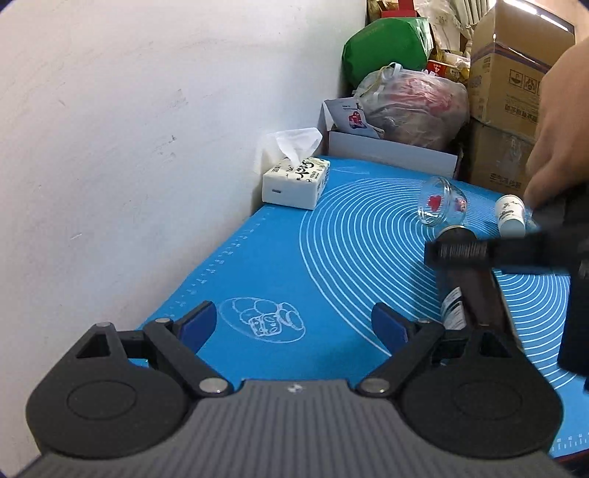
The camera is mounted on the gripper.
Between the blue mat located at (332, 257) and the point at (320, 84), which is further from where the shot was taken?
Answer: The point at (320, 84).
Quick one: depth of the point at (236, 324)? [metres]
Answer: 0.245 m.
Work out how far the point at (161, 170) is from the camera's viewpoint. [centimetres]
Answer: 25.4 cm.
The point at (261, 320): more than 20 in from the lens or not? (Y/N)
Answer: N.
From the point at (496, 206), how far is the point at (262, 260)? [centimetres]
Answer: 44.4 cm.
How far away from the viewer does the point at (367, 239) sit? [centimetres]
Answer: 37.7 cm.
